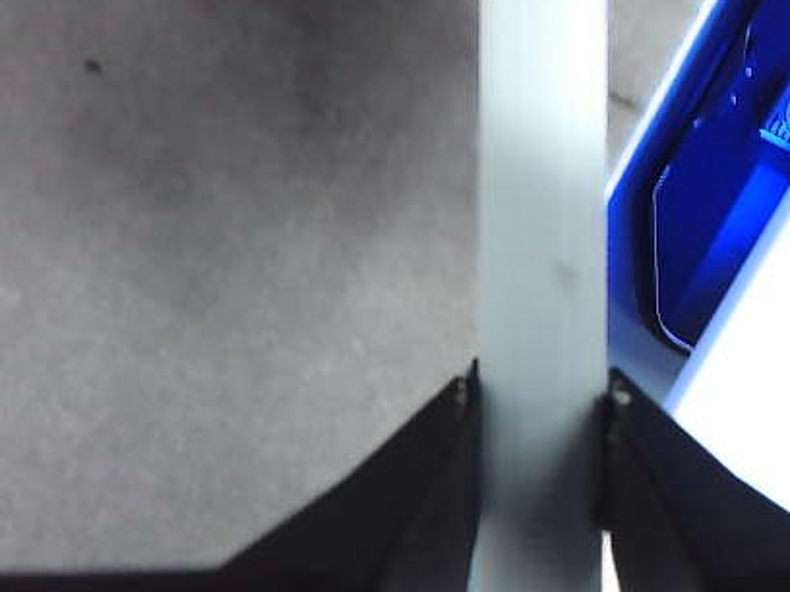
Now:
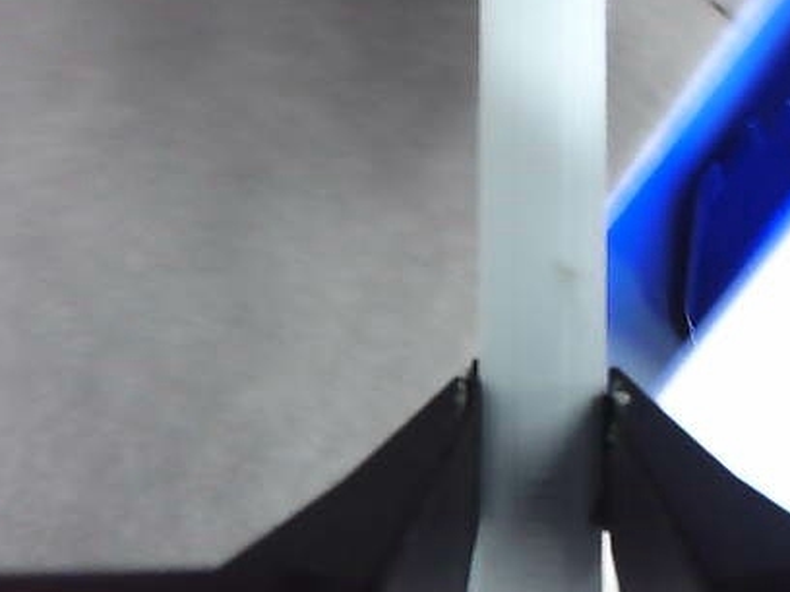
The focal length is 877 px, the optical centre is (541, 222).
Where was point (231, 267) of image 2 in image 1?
[152, 440]
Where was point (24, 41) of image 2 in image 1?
out of view
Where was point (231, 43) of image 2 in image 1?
[111, 208]
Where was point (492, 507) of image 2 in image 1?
moved
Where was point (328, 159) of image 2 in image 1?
[235, 313]
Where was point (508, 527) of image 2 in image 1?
moved
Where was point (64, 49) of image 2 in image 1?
out of view
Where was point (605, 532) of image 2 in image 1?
moved
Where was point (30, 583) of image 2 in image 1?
on the gripper
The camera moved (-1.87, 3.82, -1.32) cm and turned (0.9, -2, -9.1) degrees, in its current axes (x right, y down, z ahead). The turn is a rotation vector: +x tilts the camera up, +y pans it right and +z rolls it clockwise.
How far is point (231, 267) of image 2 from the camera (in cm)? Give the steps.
Same point in image 1: (152, 440)
Lens distortion: small
Corrected for the turn = (152, 440) rotated by (-0.9, 2, 9.1) degrees = (157, 390)
Disparity in y = 390 − 267 = 123 px
Pixels from centre = 390 − 222 = 168 px
Depth = (focal length × move down − pixels from centre × move ahead) ÷ disparity = (877 × 3.82 − 168 × (-1.32)) ÷ 123 = (3350.14 − (-221.76)) ÷ 123 = 3571.9 ÷ 123 = 29.0 cm
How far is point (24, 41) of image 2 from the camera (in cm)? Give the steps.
Same point in image 1: out of view, so can't triangulate
Depth by eye ≈ 29.5 cm
